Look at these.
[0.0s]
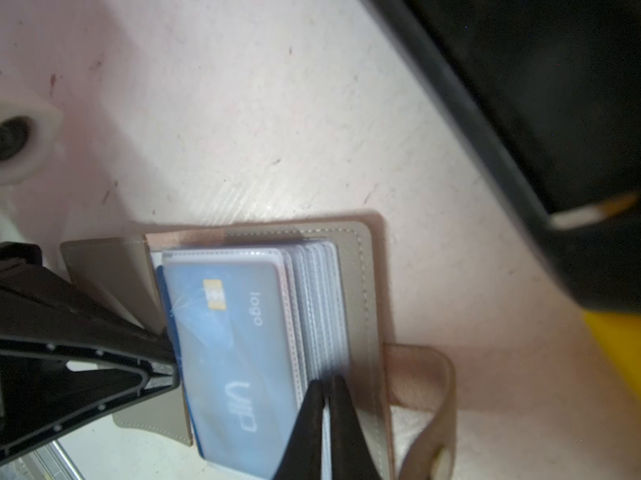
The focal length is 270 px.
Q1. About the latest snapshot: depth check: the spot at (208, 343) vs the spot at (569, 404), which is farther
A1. spot at (208, 343)

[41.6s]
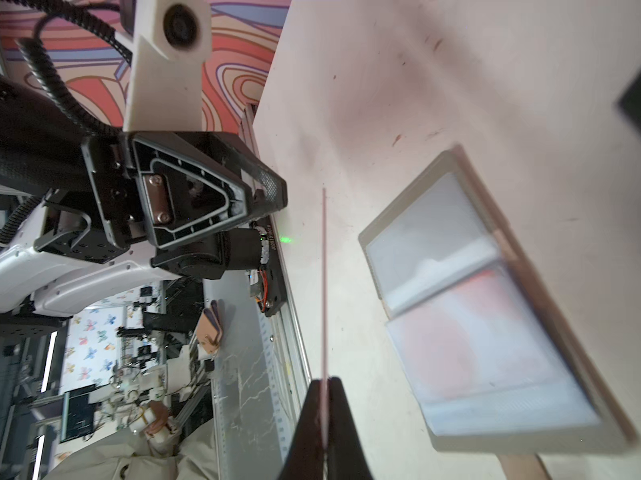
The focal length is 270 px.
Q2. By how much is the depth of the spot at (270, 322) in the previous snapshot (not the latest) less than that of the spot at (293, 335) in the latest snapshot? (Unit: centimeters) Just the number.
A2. 26.8

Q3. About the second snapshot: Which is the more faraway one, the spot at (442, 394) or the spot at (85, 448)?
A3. spot at (85, 448)

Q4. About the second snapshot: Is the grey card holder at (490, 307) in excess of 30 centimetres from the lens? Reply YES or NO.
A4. NO

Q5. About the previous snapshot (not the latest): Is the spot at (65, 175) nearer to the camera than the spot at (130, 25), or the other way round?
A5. spot at (130, 25)

